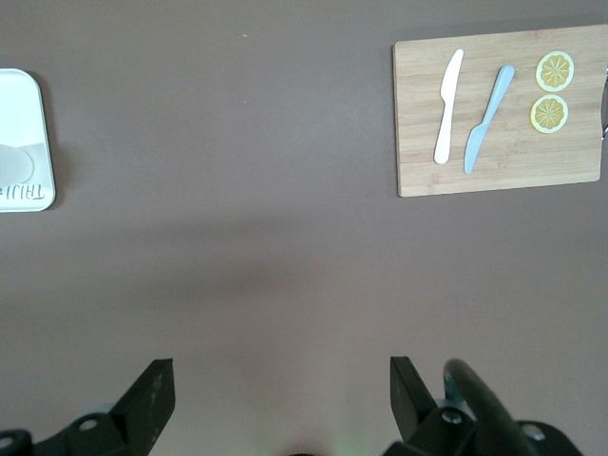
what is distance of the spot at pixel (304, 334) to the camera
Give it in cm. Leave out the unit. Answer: 65.3
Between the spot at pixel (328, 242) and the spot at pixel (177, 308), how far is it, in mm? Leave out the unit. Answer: 287
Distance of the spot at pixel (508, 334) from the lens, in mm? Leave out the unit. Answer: 661
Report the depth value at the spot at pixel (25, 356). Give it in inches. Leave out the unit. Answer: 25.6
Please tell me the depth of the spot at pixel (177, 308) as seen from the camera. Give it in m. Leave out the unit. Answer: 0.640
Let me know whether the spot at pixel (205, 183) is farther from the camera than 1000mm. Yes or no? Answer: No
